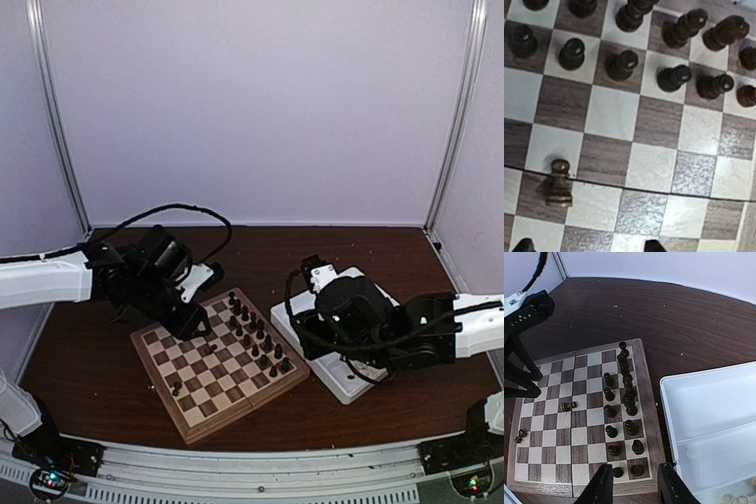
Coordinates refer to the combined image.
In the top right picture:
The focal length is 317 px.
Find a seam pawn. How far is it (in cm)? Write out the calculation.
Location: (558, 182)
Opposite edges: (557, 159), (557, 205)
Span in pixels = 205 - 159 = 46 px
True span ≈ 2.7 cm
Depth = focal length * true span / span in pixels = 317 * 2.7 / 46 = 18.6 cm
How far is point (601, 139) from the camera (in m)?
0.19
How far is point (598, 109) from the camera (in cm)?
19.2
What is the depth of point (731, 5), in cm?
21.7
